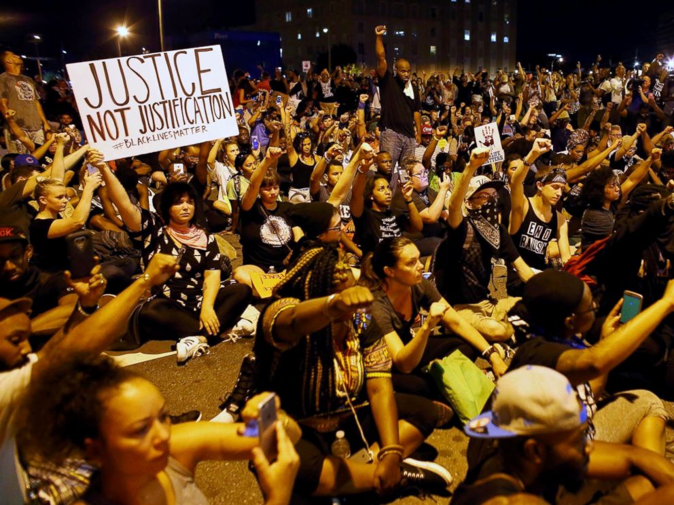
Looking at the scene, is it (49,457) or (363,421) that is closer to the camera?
(49,457)

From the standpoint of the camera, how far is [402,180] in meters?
8.12

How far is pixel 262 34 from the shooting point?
40.5 metres

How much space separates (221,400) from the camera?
4125 millimetres

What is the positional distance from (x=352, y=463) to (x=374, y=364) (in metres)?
0.50

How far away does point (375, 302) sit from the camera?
3.55m

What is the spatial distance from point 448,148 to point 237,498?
10978 mm

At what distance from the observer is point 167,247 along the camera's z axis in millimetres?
4812

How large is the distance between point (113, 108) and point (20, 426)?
3962 mm

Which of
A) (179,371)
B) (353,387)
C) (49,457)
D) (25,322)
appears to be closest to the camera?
(49,457)

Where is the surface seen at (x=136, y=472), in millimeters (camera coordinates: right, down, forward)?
(-601, 660, 1756)

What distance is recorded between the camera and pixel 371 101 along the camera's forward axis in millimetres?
18781

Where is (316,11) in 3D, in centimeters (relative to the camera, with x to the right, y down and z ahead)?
(-275, -3197, 7762)

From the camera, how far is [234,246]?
8883mm

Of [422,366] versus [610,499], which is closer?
[610,499]

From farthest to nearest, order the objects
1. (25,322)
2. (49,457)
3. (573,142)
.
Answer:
(573,142) > (25,322) > (49,457)

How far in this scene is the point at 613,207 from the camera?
684 centimetres

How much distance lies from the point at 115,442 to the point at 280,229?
13.3 feet

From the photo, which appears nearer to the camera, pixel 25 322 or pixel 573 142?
pixel 25 322

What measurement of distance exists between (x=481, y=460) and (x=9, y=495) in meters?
1.71

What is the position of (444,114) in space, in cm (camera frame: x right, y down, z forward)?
(333, -428, 1809)

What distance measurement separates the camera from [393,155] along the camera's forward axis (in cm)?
896

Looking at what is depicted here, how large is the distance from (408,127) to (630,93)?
817cm
